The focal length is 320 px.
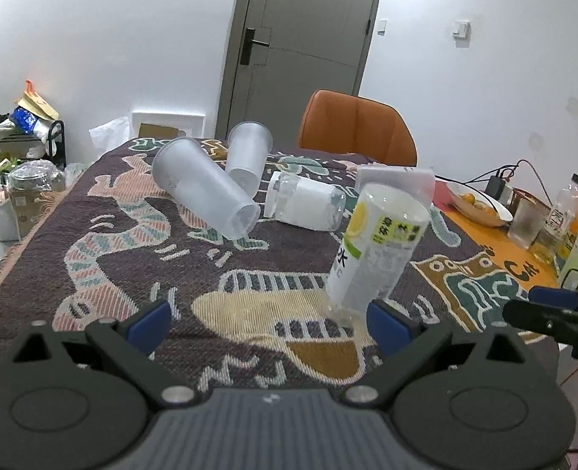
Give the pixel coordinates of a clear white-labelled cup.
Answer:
(308, 204)

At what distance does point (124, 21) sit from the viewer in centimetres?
129.2

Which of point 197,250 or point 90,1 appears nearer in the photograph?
point 197,250

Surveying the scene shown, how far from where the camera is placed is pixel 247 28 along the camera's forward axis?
59.90 inches

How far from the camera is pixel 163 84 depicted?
1.58 m

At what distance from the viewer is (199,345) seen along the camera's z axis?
233 mm

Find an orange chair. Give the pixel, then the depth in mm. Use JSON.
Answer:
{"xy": [358, 128], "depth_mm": 1059}

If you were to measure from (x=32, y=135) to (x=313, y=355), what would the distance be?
74.85 inches

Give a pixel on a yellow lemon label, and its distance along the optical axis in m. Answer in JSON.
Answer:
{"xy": [379, 246], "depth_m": 0.236}

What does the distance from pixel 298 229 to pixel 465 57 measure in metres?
1.22

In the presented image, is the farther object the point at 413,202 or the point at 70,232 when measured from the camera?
the point at 70,232

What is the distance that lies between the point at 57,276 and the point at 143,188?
21.1cm

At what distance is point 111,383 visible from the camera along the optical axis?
56 mm

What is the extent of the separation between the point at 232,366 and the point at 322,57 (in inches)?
76.48

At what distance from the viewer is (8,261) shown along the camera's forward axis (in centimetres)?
23.8

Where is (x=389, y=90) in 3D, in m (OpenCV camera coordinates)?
(0.581, -0.818, 1.591)

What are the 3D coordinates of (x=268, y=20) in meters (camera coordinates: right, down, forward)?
(-0.104, -1.252, 1.524)

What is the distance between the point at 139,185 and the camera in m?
0.44

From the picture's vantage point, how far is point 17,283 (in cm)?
21.9

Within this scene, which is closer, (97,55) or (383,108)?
(383,108)
